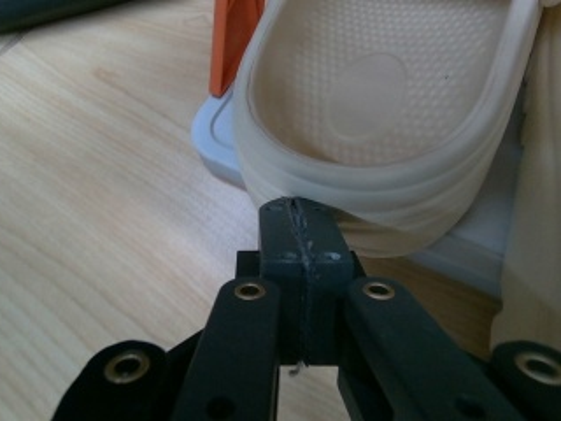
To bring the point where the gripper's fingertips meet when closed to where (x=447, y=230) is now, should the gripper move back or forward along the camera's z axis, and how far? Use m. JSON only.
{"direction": "forward", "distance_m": 0.021}

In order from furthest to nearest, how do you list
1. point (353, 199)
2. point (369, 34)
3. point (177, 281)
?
point (177, 281) > point (369, 34) > point (353, 199)

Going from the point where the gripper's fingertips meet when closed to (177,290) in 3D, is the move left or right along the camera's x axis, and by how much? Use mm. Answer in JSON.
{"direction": "left", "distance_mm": 45}

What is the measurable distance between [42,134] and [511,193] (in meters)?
0.233

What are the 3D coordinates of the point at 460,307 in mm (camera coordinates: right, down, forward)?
(62, 34, 135)

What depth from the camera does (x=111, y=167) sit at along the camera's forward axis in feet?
0.623

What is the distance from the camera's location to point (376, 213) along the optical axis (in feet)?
0.305

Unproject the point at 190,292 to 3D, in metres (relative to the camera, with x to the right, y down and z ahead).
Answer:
(-0.037, 0.033, 0.153)

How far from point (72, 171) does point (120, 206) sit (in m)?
0.041

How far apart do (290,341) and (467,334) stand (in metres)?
0.079

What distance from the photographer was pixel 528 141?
0.457 ft

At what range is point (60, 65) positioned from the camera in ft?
0.772

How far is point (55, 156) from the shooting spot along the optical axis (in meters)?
0.200

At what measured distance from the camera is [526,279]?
0.116 m

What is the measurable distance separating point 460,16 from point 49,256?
19.4 centimetres

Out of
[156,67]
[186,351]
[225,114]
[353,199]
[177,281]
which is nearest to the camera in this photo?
[186,351]

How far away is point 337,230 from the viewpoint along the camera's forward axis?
8.7 cm

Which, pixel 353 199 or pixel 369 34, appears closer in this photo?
pixel 353 199

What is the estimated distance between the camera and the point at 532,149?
0.444 feet

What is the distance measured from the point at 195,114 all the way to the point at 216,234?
70 millimetres

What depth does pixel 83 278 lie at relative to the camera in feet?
0.540

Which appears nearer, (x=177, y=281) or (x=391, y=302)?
(x=391, y=302)

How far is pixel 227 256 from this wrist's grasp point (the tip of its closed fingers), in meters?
0.052

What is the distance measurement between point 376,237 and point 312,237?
25 millimetres

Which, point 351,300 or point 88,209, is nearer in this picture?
point 351,300

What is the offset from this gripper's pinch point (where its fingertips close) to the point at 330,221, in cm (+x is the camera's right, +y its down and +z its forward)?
(0.9, -0.6, -2.2)

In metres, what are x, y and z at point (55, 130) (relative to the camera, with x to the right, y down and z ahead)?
(-0.129, -0.046, 0.210)
